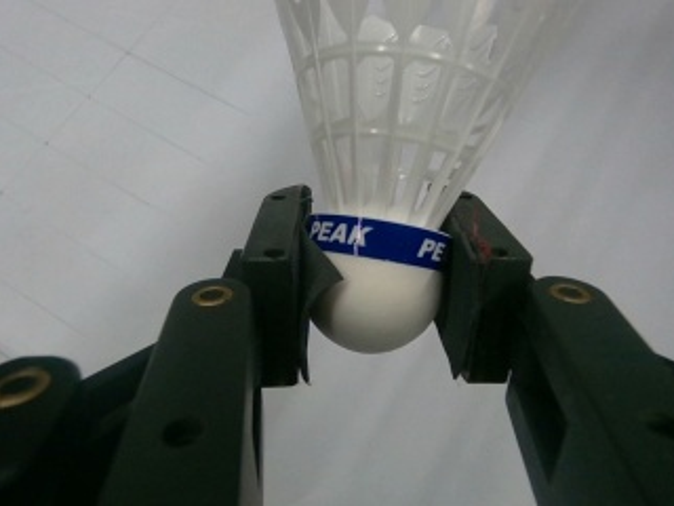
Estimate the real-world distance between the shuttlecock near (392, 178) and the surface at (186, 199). 0.136 m
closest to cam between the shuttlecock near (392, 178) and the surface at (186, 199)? The shuttlecock near (392, 178)
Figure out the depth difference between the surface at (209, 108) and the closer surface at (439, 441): 0.048 m
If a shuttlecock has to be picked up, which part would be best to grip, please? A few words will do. The firm, rounded base.
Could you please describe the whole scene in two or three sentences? A dark two-jawed gripper has a white plastic shuttlecock between its jaws, with the rounded base towards the camera's lower edge and the skirt extending out of the top of the view. A blue band with white lettering runs around the base. The background is a pale, greyish-white surface with some faint lines on the left.
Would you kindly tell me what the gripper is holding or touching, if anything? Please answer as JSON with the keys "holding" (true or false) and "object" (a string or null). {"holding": true, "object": "shuttlecock"}
